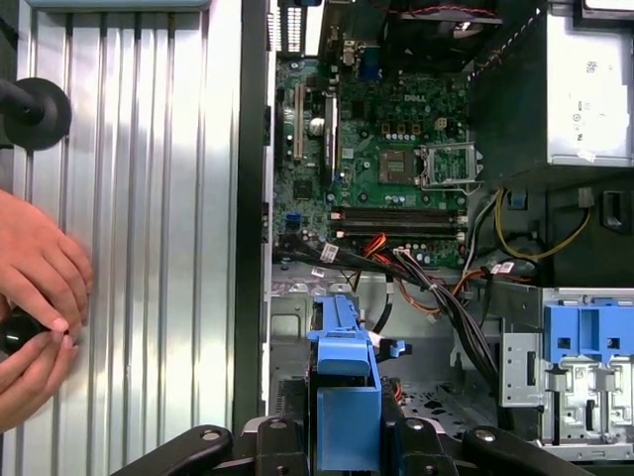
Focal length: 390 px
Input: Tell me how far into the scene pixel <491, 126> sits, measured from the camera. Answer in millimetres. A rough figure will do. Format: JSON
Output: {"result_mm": 425}
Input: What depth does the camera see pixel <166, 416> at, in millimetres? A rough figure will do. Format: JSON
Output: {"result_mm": 457}
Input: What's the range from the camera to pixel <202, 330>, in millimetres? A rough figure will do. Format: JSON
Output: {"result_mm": 461}
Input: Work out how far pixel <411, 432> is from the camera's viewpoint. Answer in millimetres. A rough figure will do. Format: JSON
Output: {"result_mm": 107}
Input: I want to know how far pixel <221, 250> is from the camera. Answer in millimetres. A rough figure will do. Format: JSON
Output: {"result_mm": 463}
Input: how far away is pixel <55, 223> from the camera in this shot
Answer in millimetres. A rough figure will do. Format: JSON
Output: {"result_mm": 453}
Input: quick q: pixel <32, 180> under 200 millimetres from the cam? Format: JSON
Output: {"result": false}
